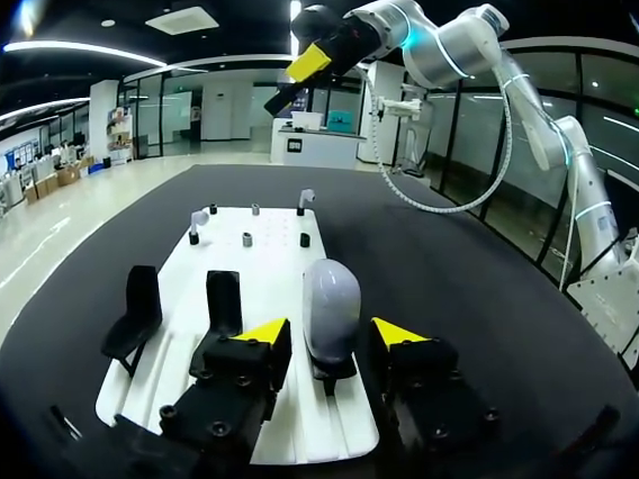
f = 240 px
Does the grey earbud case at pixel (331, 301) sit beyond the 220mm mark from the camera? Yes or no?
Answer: no
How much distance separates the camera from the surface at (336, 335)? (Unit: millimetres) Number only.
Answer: 95
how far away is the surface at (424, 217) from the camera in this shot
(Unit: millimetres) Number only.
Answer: 376
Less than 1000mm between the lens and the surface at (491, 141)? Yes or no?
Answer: no
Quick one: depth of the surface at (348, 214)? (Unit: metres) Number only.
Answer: 0.355
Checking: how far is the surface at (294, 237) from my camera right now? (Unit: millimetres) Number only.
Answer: 265
